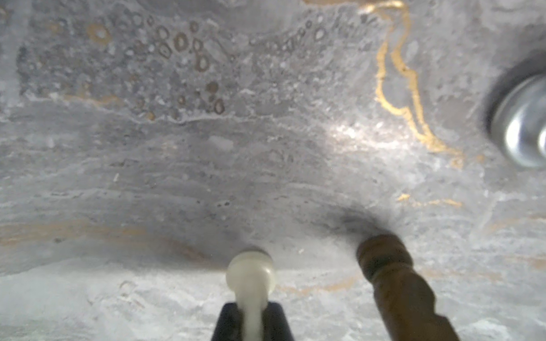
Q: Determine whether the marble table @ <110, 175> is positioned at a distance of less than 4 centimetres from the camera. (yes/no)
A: No
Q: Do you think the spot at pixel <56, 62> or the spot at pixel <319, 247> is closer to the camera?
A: the spot at pixel <56, 62>
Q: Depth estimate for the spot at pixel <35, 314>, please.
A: I'd say 11.8 centimetres.
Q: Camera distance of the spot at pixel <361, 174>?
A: Depth: 9.6 centimetres.
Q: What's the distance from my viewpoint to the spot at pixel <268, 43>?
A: Somewhere near 7.7 centimetres.
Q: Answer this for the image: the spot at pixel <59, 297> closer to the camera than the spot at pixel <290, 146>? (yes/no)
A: No
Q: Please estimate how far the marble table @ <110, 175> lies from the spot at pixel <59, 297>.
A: My estimate is 5.9 centimetres.
